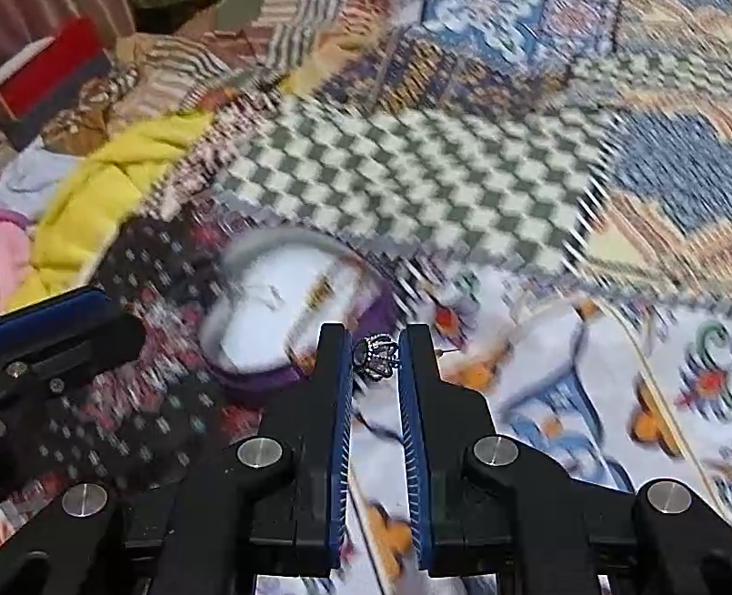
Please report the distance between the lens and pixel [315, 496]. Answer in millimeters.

Approx. 77 millimeters

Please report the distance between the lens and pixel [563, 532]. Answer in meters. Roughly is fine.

Approx. 0.06 meters

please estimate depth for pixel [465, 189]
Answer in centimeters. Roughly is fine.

Approx. 32 centimeters

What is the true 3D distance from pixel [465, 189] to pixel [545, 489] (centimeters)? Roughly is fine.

Approx. 26 centimeters

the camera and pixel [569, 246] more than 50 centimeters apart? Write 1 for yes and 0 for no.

0

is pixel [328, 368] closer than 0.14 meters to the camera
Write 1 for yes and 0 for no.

1

